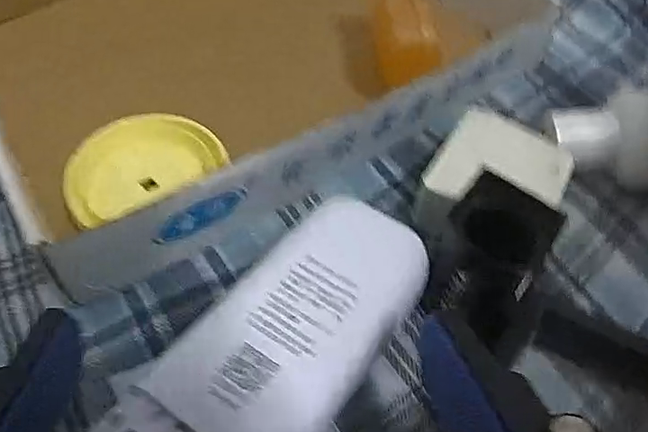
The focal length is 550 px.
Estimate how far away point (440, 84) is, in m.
0.194
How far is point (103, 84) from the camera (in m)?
0.237
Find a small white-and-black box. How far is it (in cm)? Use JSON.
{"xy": [499, 182], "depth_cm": 14.6}
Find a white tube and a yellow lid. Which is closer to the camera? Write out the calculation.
White tube: at (297, 328), depth ≈ 12.3 cm
Yellow lid: at (143, 169), depth ≈ 19.1 cm
Compare the depths: 12.3 < 19.1
Closer to the camera: white tube
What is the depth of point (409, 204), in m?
0.193
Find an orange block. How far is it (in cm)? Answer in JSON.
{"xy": [400, 25], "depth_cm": 20.1}
